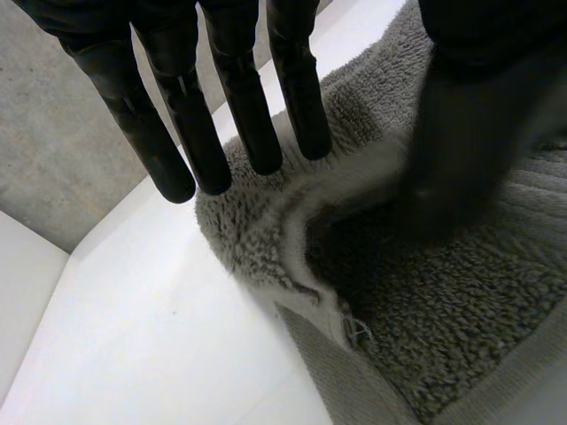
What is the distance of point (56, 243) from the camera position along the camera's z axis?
590mm

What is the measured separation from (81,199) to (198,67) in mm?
296

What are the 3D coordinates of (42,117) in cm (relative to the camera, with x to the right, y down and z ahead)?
(-36.8, -14.9, 52.3)

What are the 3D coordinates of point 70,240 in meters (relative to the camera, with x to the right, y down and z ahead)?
(-0.370, 0.043, 0.597)

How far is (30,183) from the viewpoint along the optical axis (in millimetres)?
549

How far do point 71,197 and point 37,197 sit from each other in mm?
48

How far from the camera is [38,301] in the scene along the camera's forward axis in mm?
462

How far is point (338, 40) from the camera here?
1.430 feet

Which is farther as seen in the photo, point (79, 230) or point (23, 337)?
point (79, 230)

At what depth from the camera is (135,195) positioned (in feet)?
1.854

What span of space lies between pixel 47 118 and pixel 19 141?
5.4 centimetres

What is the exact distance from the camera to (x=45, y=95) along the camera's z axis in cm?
51.4

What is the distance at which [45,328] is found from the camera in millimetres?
406

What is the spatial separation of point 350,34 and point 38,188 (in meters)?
0.526

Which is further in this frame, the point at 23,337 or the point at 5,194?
the point at 5,194

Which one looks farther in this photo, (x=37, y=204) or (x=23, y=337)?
(x=37, y=204)

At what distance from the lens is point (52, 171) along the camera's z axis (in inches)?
21.78

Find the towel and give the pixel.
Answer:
[267, 230]
